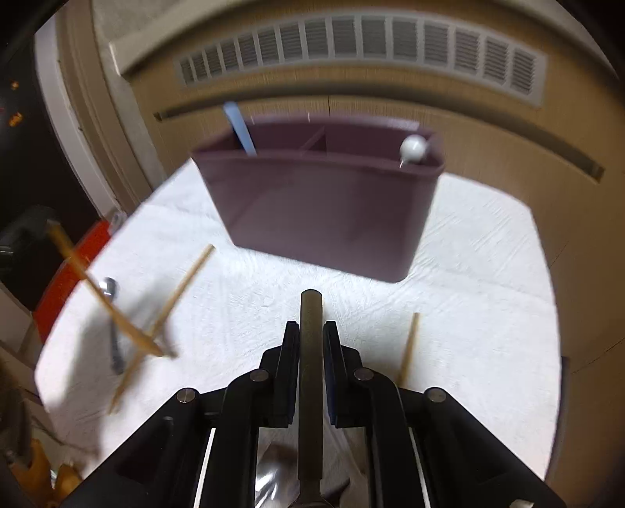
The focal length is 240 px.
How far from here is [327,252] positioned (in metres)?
0.198

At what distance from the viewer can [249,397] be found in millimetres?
66

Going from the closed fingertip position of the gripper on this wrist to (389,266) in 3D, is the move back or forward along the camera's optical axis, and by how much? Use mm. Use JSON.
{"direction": "forward", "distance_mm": 53}

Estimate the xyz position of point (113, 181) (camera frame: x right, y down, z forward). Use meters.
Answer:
(-0.565, -0.241, 0.482)

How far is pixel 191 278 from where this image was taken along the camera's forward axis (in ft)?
0.728

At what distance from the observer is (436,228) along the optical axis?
0.226 meters

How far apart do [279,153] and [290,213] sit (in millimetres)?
49

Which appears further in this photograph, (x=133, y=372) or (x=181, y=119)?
(x=181, y=119)

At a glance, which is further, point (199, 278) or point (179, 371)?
point (199, 278)

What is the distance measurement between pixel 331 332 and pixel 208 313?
13.3 centimetres

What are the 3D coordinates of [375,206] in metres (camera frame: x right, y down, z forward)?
(0.041, -0.037, 0.147)

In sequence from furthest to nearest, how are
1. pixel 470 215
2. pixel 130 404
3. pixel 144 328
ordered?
pixel 470 215, pixel 144 328, pixel 130 404

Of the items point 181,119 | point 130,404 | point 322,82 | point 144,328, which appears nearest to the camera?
point 130,404

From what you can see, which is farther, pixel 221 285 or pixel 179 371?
pixel 221 285

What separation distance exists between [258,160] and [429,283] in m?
0.167

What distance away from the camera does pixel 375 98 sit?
268mm

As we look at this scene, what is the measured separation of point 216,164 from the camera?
16.8 centimetres

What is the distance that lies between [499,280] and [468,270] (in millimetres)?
35

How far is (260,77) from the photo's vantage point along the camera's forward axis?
0.291 metres

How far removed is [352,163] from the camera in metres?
0.131

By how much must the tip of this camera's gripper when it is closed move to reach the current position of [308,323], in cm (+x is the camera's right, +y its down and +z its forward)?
(-0.2, -0.8, -1.4)

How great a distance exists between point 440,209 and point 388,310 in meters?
0.149

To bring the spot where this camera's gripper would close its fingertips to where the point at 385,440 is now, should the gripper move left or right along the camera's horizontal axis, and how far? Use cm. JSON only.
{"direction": "right", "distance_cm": 1.8}

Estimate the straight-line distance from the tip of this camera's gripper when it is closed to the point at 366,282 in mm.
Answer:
85

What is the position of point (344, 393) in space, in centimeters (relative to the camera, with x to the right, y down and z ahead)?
(1.1, 4.3, 7.3)

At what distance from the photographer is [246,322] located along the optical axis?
187 mm

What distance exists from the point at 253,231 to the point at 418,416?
194 millimetres
